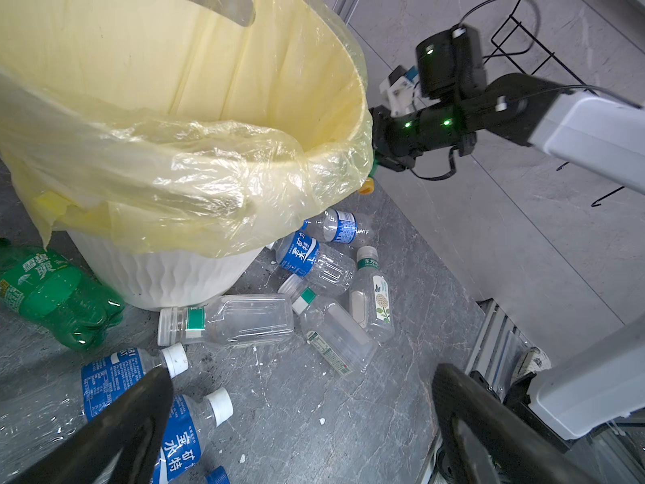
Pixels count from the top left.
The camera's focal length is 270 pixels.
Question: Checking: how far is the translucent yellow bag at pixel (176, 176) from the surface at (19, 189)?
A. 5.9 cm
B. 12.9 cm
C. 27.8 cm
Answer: B.

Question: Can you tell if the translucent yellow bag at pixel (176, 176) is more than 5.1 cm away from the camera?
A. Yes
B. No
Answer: A.

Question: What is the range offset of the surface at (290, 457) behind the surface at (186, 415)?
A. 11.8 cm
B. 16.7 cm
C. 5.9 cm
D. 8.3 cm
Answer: D.

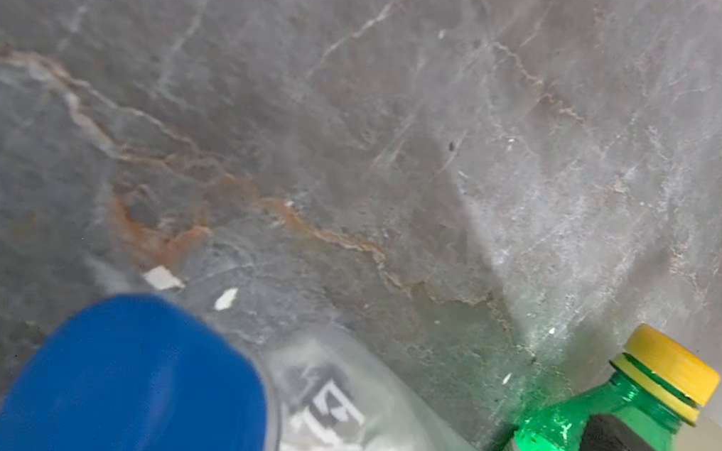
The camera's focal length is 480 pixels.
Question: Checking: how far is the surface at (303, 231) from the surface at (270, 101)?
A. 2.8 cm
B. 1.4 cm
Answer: A.

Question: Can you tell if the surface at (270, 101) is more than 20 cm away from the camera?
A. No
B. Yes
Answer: A.

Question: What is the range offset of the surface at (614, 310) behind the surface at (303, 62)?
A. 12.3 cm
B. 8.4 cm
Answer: A.

